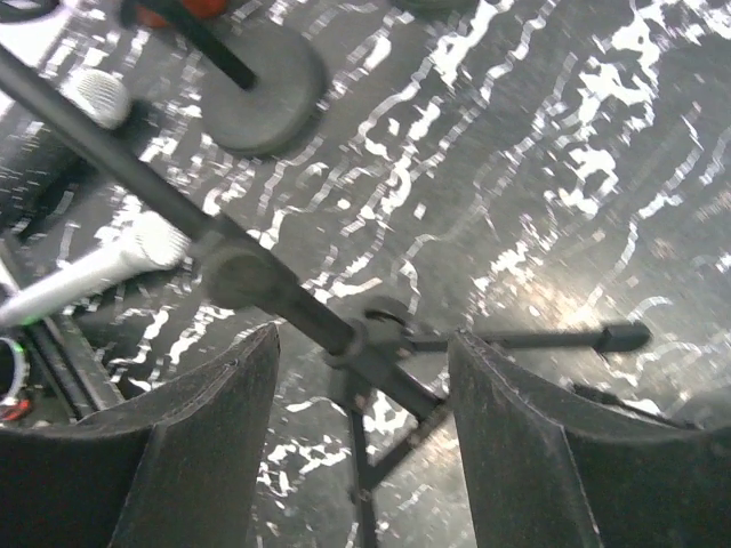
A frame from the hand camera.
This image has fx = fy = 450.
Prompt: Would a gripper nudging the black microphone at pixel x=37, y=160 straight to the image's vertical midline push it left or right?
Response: Right

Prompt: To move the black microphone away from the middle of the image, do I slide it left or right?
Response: Left

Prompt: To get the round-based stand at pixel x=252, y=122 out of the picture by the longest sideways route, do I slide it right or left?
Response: Right

